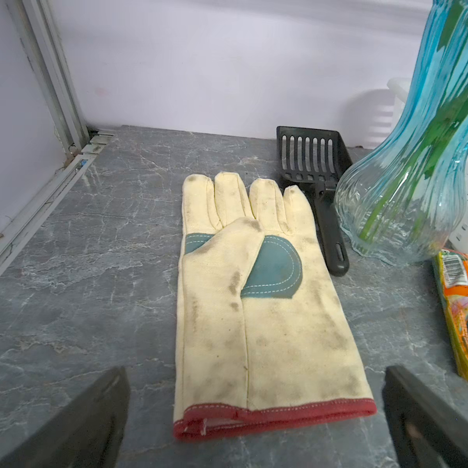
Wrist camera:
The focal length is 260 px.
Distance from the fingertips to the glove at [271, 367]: 0.095 metres.
